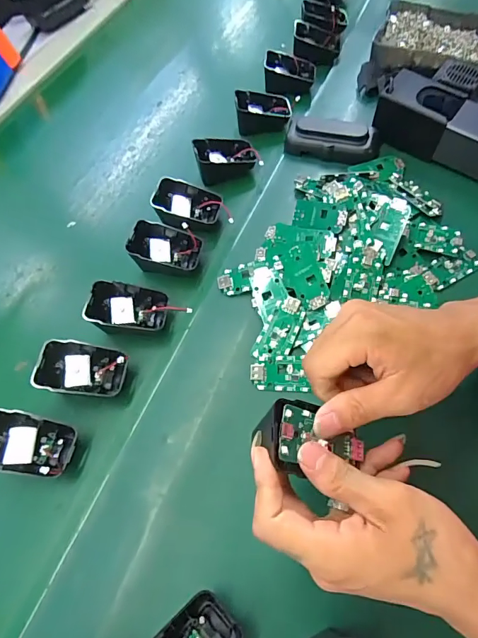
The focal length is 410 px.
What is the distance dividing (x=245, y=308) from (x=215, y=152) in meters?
0.211

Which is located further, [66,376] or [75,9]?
[75,9]

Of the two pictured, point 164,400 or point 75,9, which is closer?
point 164,400

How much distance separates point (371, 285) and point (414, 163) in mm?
193

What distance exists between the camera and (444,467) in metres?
0.385

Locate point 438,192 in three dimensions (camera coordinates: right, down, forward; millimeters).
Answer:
(225, -141, 438)

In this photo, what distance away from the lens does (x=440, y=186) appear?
1.449 feet

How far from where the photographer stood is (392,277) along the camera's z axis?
15.17 inches

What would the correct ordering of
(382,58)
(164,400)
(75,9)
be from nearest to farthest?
(164,400), (382,58), (75,9)

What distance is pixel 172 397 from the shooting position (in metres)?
0.358

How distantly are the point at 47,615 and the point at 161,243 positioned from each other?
0.317m

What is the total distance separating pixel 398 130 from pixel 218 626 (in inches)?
19.58

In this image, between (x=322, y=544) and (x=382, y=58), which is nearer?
(x=322, y=544)

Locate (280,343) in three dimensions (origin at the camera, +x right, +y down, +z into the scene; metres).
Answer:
(0.041, 0.022, 0.367)

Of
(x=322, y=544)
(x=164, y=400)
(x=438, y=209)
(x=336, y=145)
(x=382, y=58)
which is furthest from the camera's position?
(x=382, y=58)

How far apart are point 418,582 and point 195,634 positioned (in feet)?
0.517

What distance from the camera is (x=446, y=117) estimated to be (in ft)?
1.385

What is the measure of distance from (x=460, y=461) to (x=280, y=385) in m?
0.198

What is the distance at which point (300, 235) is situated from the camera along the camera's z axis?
40.8 centimetres

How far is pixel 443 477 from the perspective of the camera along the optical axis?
38.2cm

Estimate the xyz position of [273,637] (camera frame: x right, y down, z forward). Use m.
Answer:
(0.026, 0.211, 0.272)

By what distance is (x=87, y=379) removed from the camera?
373mm

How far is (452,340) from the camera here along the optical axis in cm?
24.6
